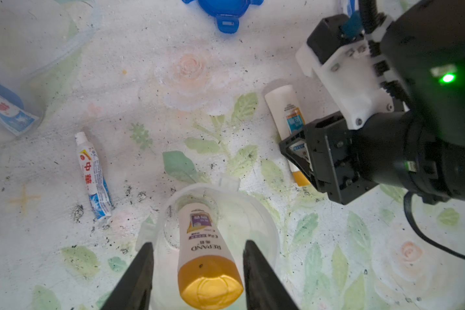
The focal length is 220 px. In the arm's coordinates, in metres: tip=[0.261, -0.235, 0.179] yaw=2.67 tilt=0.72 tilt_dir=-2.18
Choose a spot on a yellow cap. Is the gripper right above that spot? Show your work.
Yellow cap: pixel (208, 263)
Spot straight below the gripper: (188, 223)
Offset right in the picture ≈ 0.010 m
Offset up in the picture ≈ -0.017 m
Picture right, in the arm's axes = (cos(yaw), sin(yaw)) = (cos(2.67), sin(2.67)) = (-0.891, 0.454)
Picture up, in the arm's axes = (-sin(yaw), cos(yaw)) = (-0.454, -0.891)
Move = offset right · picture right + offset up · picture up = 0.010 · (-0.891, 0.454) + (-0.017) · (-0.454, -0.891) = (-0.001, 0.020) m
Target = tip + move = (0.261, -0.235) + (-0.001, 0.020) = (0.260, -0.215) m
Distance to move = √((-0.001)² + 0.020²) = 0.02002 m
Lined up (within 0.02 m)? 0.02002 ≥ 0.02, so no
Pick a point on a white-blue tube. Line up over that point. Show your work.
White-blue tube: pixel (93, 175)
Spot straight below the gripper: (188, 223)
Offset right in the picture ≈ -0.101 m
Offset up in the picture ≈ 0.042 m
Picture right, in the arm's axes = (cos(yaw), sin(yaw)) = (cos(2.67), sin(2.67)) = (-0.891, 0.454)
Picture up, in the arm's axes = (-sin(yaw), cos(yaw)) = (-0.454, -0.891)
Move = offset right · picture right + offset up · picture up = -0.101 · (-0.891, 0.454) + 0.042 · (-0.454, -0.891) = (0.071, -0.083) m
Target = tip + move = (0.261, -0.235) + (0.071, -0.083) = (0.332, -0.318) m
Distance to move = √(0.071² + (-0.083)²) = 0.109 m
Lined up before the move (within 0.02 m)? 0.109 ≥ 0.02, so no
